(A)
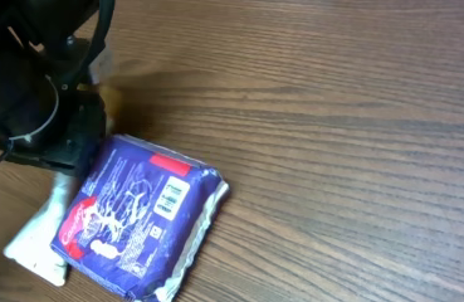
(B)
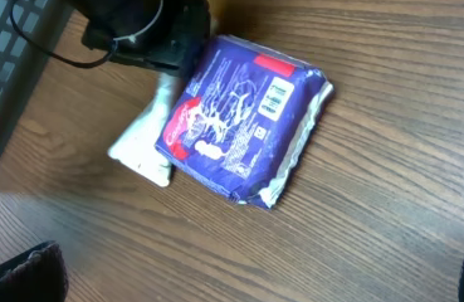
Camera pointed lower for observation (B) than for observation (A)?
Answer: yes
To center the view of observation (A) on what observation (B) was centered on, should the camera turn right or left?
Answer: left
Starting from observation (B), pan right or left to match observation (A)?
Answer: right
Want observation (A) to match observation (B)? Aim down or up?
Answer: down
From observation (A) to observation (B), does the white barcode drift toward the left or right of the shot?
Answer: right
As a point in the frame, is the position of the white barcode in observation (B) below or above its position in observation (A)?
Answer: above
